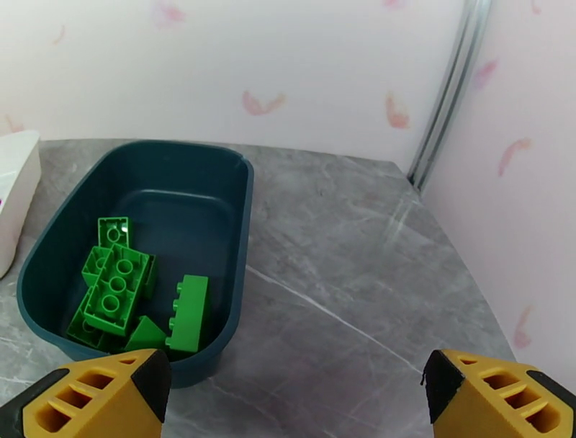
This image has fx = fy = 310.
How far to go forward till I'm level with the rounded dark teal tray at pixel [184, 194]? Measure in centimeters. Number only.
24.9

Please check if the fingers are aligned to the rounded dark teal tray within 5 cm. True or false?
false

